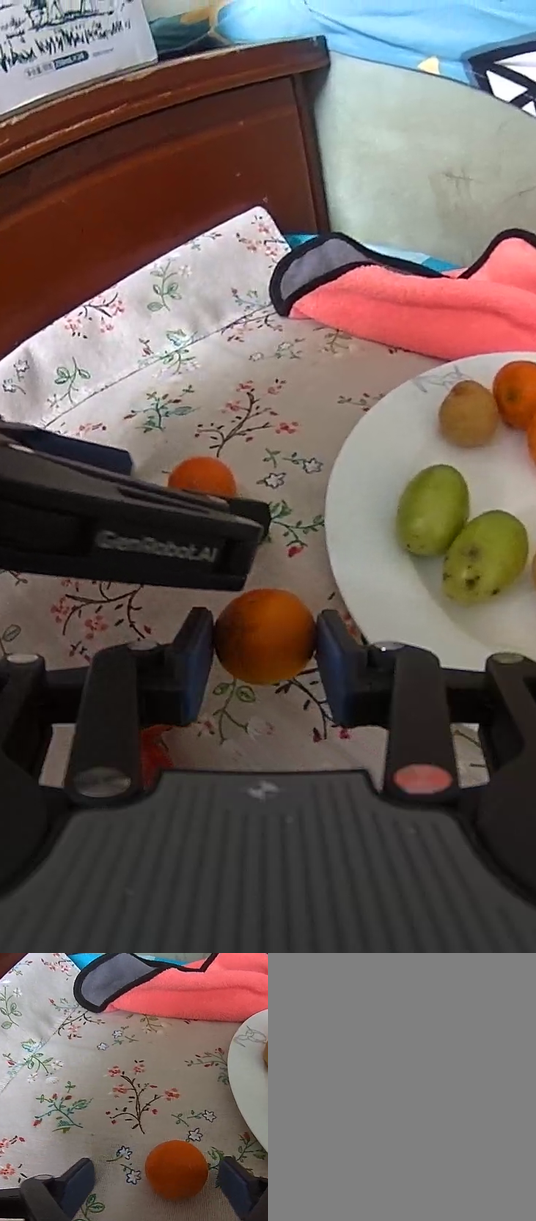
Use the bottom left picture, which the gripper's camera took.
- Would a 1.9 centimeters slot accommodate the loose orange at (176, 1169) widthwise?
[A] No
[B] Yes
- [A]
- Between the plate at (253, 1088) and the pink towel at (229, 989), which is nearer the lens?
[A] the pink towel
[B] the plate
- [B]
